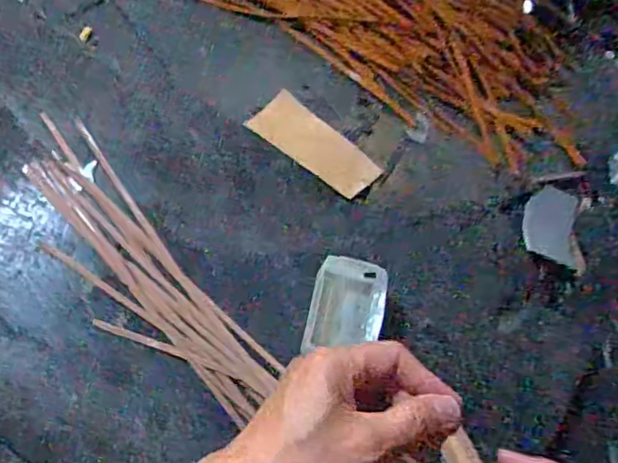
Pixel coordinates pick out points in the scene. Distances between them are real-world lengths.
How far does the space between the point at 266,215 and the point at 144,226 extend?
13.6 centimetres

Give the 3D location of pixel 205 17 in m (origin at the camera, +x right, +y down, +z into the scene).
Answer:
(-0.139, -0.284, 0.774)

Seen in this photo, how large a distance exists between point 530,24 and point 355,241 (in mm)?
370

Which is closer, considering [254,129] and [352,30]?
[254,129]

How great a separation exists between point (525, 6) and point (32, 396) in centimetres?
74.5

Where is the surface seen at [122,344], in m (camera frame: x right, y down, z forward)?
(-0.191, 0.117, 0.567)

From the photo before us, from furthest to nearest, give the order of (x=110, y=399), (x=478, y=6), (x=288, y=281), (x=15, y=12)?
(x=478, y=6)
(x=15, y=12)
(x=288, y=281)
(x=110, y=399)

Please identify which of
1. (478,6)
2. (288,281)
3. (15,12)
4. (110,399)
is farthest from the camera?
(478,6)

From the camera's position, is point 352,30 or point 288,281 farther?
point 352,30

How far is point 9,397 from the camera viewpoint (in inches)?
20.98

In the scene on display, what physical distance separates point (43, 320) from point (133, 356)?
0.345 ft

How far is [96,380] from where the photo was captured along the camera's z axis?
0.555 meters

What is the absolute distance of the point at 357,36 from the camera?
795 millimetres

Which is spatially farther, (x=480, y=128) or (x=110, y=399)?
(x=480, y=128)

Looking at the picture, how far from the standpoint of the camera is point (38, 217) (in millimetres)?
598

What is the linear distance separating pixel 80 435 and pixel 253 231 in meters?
0.281

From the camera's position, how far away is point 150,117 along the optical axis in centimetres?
67.1

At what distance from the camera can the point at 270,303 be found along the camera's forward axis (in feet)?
1.967

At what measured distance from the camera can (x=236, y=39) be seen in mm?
769

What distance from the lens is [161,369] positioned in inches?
22.09

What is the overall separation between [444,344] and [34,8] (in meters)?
0.621

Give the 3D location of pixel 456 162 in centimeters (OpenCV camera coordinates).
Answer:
(16.7, -8.0, 75.1)

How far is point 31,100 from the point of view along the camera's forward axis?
0.639 meters
